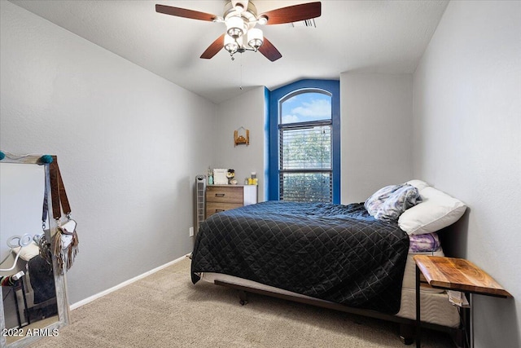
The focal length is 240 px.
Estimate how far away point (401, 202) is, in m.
1.823
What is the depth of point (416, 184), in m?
2.305
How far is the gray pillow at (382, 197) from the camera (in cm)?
225.4
